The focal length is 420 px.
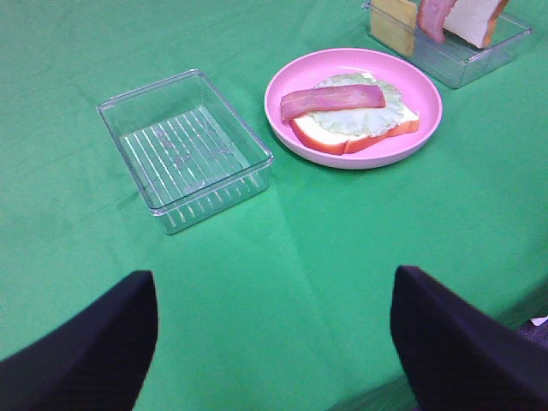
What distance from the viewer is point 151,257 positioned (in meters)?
0.41

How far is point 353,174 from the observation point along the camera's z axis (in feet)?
1.55

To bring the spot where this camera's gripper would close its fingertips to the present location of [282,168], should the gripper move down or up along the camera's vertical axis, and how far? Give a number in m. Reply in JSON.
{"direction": "up", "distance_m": 0.053}

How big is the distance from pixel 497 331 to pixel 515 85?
577mm

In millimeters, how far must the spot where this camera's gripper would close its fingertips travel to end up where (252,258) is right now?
291

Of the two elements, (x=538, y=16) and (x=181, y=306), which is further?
(x=538, y=16)

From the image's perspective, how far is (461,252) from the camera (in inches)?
15.94

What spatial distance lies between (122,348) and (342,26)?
26.26 inches

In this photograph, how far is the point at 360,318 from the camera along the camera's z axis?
366 mm

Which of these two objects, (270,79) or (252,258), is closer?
(252,258)

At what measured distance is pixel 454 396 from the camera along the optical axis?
0.283ft

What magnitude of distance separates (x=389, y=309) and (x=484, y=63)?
1.213 feet

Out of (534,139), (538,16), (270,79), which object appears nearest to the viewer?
(534,139)

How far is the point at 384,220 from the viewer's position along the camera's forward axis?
432 mm

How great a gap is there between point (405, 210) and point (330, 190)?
80 mm

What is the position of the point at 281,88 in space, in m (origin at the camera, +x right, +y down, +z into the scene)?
(0.012, -0.128, 0.550)

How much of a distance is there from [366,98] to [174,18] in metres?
0.39

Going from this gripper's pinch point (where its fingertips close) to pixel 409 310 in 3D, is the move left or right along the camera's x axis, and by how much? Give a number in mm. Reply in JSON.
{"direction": "right", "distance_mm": 35}

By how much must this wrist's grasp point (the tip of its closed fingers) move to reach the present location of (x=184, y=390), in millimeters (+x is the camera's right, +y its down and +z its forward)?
(-69, 129, 214)

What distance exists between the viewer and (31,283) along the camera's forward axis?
1.320 ft

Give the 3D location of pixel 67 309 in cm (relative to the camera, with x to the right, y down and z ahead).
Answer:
(-18.4, 11.0, 38.3)

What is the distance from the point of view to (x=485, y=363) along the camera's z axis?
0.07 meters

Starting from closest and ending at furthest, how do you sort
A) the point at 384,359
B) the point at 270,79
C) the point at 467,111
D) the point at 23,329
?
the point at 384,359 < the point at 23,329 < the point at 467,111 < the point at 270,79

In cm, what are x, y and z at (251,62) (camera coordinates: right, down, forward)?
(-3.1, -18.3, 62.5)

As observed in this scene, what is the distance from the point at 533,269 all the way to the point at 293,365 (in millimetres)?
238

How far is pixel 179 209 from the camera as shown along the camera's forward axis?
0.41 meters

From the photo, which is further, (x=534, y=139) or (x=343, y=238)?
(x=534, y=139)
